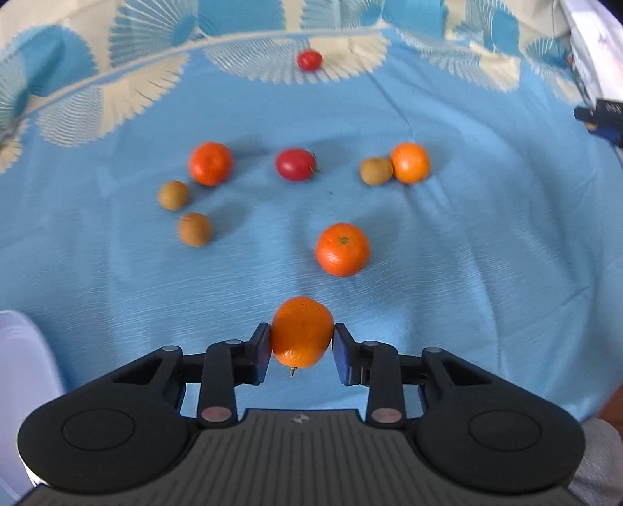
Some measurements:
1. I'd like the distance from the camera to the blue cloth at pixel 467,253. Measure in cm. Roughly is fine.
About 21 cm from the camera.
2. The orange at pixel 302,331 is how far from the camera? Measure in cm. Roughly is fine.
It's roughly 13 cm from the lens.
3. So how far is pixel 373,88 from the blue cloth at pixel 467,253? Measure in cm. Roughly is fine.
Somewhere around 22 cm.
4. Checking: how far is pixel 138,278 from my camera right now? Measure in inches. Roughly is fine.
The camera is 8 in from pixel 138,278.
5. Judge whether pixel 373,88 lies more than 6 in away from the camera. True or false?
True
